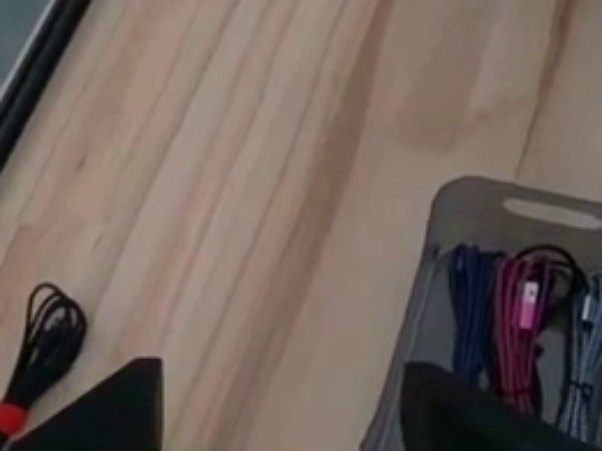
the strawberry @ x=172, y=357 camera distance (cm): No strawberry visible
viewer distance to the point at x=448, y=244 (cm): 53.9
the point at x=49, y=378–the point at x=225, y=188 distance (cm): 19.3
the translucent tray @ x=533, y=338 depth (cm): 48.5
